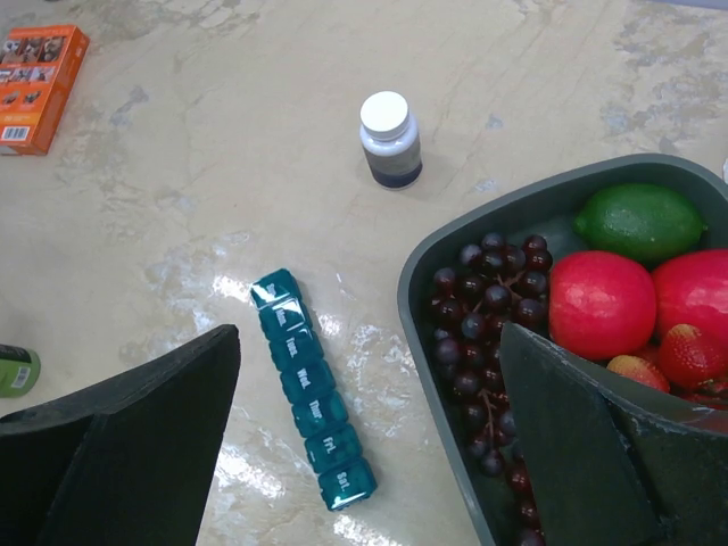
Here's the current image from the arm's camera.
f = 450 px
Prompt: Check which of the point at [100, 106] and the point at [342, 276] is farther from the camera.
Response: The point at [100, 106].

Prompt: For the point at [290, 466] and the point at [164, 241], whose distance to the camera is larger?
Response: The point at [164, 241].

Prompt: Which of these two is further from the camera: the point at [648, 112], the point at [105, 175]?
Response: The point at [105, 175].

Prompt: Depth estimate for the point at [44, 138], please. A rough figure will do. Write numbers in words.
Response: Twenty-one inches.

